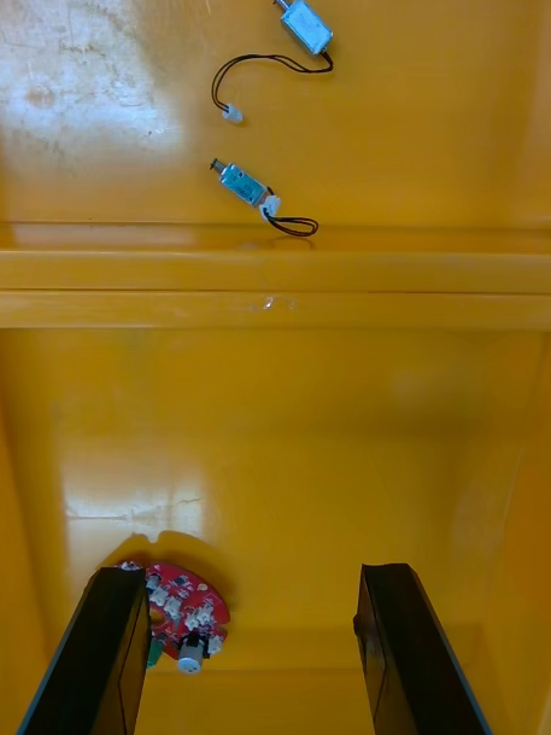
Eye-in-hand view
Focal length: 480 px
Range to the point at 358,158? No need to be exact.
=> 9 in
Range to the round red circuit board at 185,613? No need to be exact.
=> 12 in
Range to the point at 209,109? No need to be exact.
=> 8 in
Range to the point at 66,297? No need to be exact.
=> 7 in
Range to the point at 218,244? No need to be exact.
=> 7 in
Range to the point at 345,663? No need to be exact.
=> 13 in
